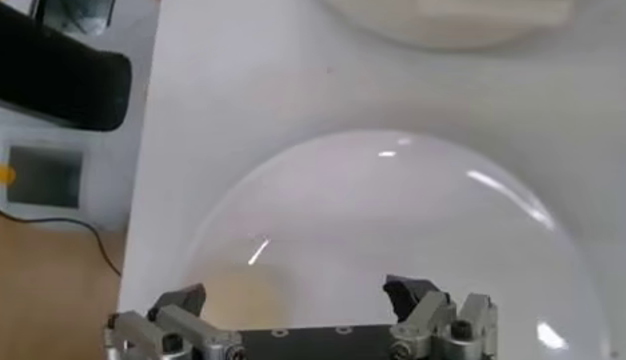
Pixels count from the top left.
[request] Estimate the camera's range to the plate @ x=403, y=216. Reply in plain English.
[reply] It's 353 mm away.
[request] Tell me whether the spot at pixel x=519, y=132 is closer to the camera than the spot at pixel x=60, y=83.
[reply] Yes.
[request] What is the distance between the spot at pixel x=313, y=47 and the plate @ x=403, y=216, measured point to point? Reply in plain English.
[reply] Around 163 mm.
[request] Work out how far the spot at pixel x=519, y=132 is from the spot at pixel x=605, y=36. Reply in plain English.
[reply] It comes to 112 mm.
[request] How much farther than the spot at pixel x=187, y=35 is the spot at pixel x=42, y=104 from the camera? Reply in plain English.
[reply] I'd say 387 mm.
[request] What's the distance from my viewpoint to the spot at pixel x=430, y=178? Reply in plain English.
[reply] 351 mm, roughly.
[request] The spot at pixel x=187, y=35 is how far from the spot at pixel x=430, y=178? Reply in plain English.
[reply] Roughly 239 mm.
